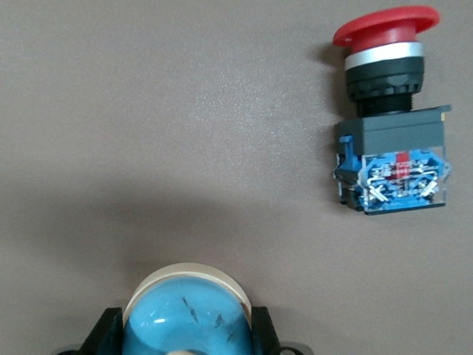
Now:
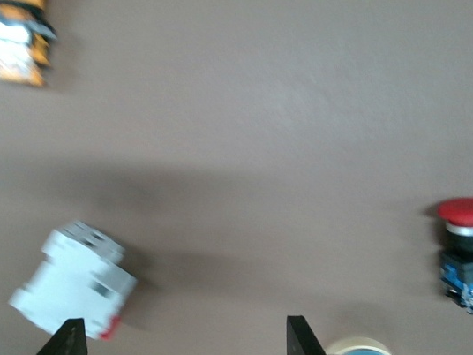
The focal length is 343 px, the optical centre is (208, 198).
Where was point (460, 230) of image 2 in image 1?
[363, 58]
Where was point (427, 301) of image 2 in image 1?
[311, 211]
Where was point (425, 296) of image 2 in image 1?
[309, 201]
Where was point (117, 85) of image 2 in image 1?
out of view
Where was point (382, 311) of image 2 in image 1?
[237, 220]
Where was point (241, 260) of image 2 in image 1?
[9, 97]
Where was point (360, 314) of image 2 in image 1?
[200, 222]
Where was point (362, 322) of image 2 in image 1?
[202, 236]
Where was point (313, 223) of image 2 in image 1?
[135, 47]
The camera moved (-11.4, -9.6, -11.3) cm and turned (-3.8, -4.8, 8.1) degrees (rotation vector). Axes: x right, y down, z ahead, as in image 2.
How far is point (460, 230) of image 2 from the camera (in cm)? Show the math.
Same point in image 1: (363, 58)
Lens distortion: small
Without the rotation = (363, 58) rotated by (3.8, 4.8, -8.1) degrees = (380, 0)
Shift in y = 0 − 230 = -230 px
Pixels from centre = 0 − 198 = -198 px
Depth = (focal length × move down − pixels from centre × move ahead) / shift = (343 × (-9.6) − (-198) × (-11.3)) / (-230) = (-3292.8 − 2237.4) / (-230) = -5530.2 / (-230) = 24.0 cm
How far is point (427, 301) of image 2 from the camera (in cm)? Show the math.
Same point in image 1: (311, 211)
Lens distortion: small
Without the rotation = (311, 211) rotated by (3.8, 4.8, -8.1) degrees = (342, 171)
Shift in y = 171 − 301 = -130 px
Pixels from centre = 171 − 198 = -27 px
Depth = (focal length × move down − pixels from centre × move ahead) / shift = (343 × (-9.6) − (-27) × (-11.3)) / (-130) = (-3292.8 − 305.1) / (-130) = -3597.9 / (-130) = 27.7 cm
